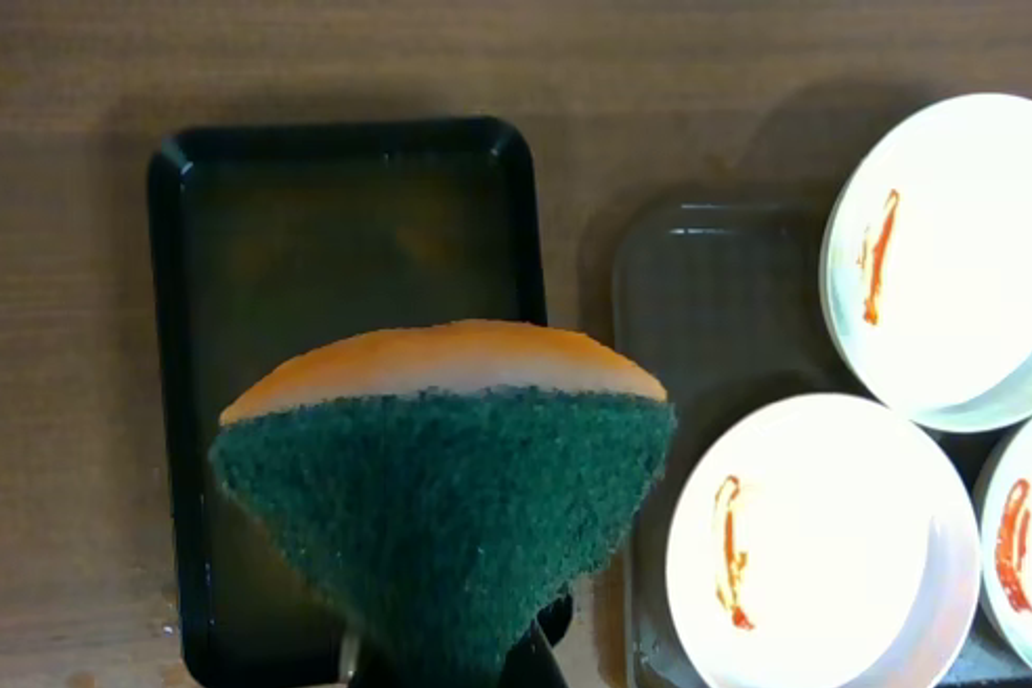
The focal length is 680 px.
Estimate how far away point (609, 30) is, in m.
0.398
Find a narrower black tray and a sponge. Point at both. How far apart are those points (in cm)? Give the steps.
Narrower black tray: pixel (351, 231), depth ≈ 37.1 cm
Sponge: pixel (445, 493), depth ≈ 6.9 cm
Offset across the image ≈ 11.0 cm
Depth offset = 37.1 − 6.9 = 30.2 cm
Straight-line distance = √(offset across the image² + depth offset²) = √(11.0² + 30.2²) = 32.1 cm
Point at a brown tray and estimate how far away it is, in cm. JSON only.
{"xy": [714, 273], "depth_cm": 39.5}
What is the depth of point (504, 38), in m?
0.391
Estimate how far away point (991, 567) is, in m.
0.397
